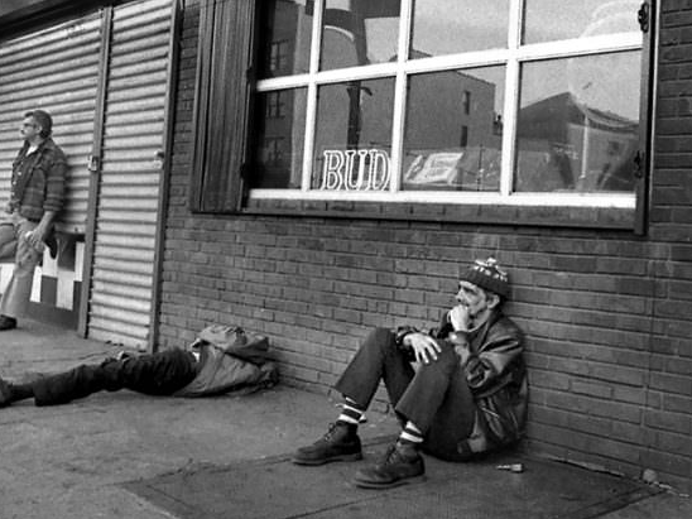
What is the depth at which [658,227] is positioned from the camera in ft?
13.1

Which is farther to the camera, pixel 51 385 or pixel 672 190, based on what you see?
pixel 51 385

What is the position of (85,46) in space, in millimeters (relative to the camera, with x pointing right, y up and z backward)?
(-2710, 2252, -9064)

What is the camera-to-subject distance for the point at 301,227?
611cm

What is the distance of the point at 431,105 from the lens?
17.8 feet

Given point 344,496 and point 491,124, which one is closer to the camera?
point 344,496

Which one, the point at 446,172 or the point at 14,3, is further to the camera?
the point at 14,3

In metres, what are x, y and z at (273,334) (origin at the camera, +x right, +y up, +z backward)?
(-0.51, -0.53, -6.30)

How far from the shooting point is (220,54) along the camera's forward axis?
7046 millimetres

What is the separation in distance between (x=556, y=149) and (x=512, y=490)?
1853 millimetres

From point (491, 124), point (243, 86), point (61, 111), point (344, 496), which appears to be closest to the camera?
point (344, 496)

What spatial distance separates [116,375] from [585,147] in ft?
10.6

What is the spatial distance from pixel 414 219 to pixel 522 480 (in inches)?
70.4

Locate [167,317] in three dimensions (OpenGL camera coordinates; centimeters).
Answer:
(-148, -47, -740)

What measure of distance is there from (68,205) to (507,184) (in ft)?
18.4

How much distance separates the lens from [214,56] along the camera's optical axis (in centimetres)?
712

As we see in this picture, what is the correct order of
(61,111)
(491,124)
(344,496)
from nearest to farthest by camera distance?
(344,496) → (491,124) → (61,111)

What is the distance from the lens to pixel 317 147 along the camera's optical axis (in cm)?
633

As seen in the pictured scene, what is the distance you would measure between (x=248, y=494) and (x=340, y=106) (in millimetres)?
3147

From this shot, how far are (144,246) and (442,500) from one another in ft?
15.5

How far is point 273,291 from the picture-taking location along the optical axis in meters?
6.33

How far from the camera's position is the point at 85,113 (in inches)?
352

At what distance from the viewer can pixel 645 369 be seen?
158 inches
